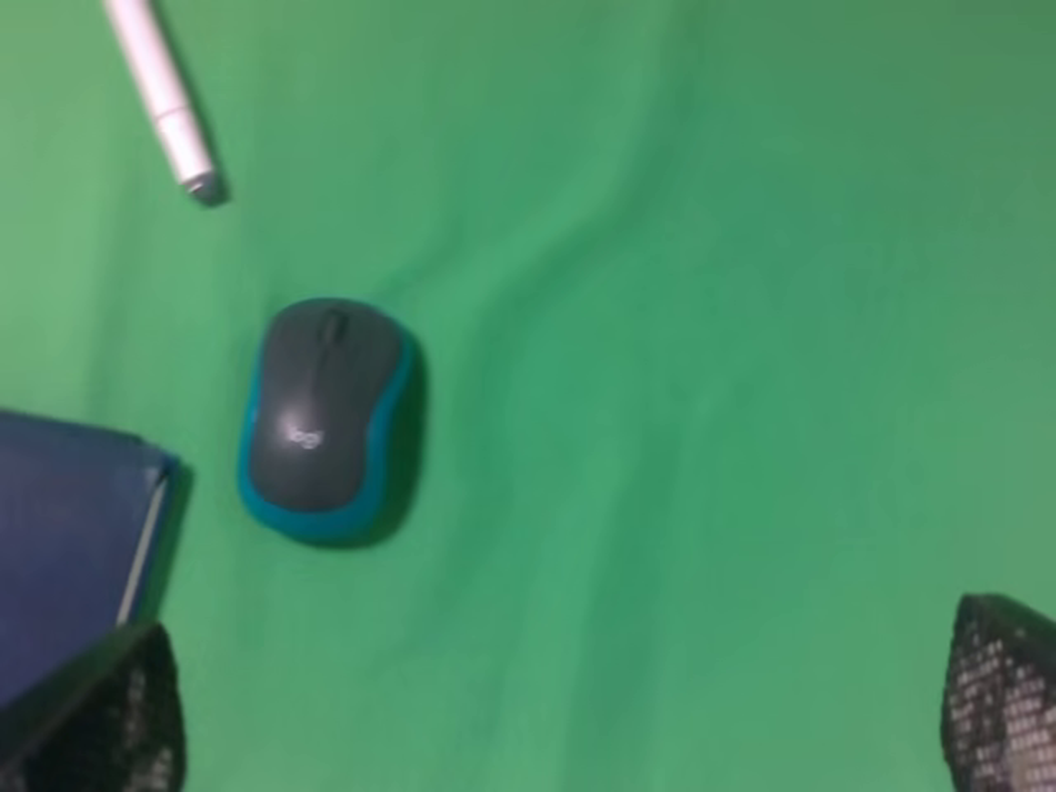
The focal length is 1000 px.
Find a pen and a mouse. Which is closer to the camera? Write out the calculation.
Pen: at (141, 40), depth ≈ 44.6 cm
Mouse: at (332, 372), depth ≈ 38.4 cm
Compare the depths: 38.4 < 44.6
Closer: mouse
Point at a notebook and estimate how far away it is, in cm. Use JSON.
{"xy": [86, 490], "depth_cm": 38.7}
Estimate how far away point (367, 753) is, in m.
0.38
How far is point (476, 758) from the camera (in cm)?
37.9
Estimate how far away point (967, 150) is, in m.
0.47
